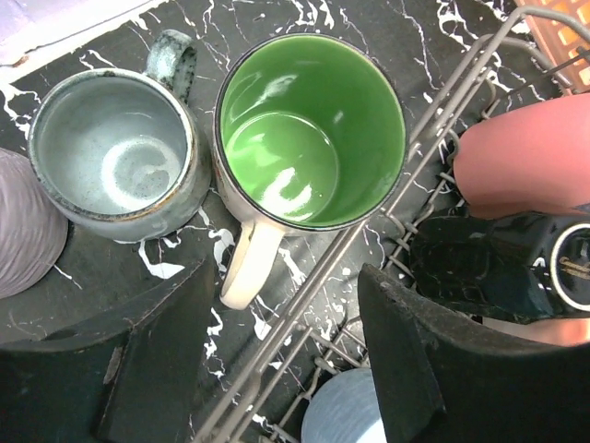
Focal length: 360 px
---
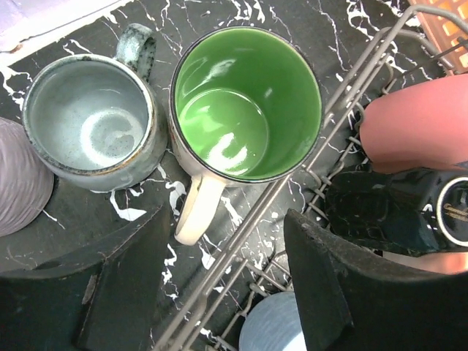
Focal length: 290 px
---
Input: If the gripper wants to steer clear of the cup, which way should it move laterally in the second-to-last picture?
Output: right
